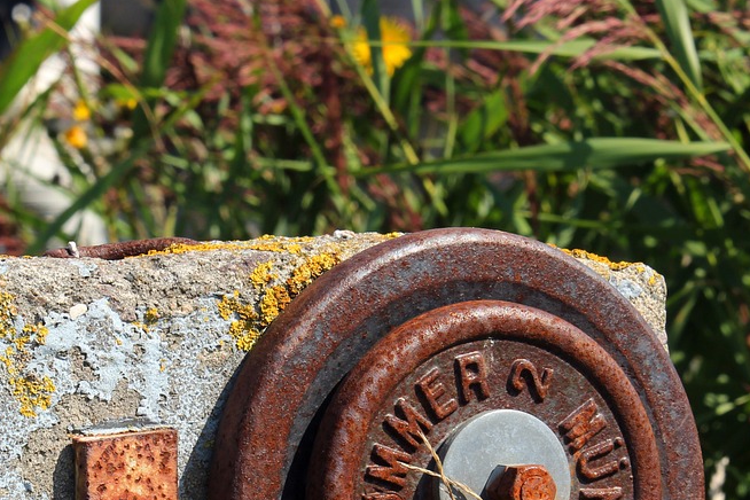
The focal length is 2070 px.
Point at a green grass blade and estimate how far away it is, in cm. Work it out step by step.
Pixel: (557, 155)
Endpoints: (356, 173), (728, 147)
Size in the image = √((728 - 356)² + (173 - 147)²) = 373 px
True size ≈ 17.7 cm
Distance from the camera = focal length × true size / size in the image = 2070 × 17.7 / 373 = 98.2 cm
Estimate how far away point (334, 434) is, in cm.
71.8
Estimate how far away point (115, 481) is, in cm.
71.9
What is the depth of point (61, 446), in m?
0.723
